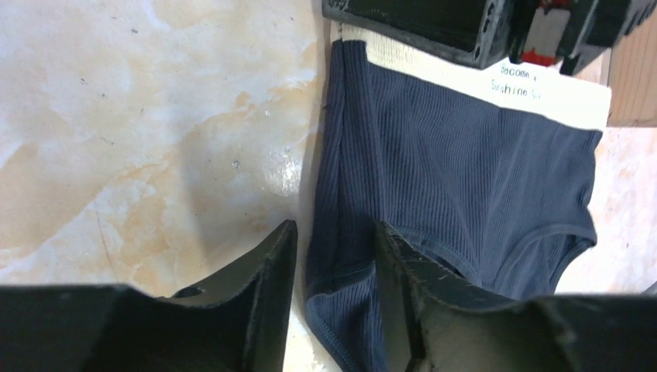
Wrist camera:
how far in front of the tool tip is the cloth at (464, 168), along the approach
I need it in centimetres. Close to 5.6 cm.
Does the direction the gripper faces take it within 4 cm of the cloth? Nope
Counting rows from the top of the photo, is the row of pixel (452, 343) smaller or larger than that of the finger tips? The row number is larger for pixel (452, 343).
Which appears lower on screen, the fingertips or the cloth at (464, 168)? The fingertips are lower in the picture.
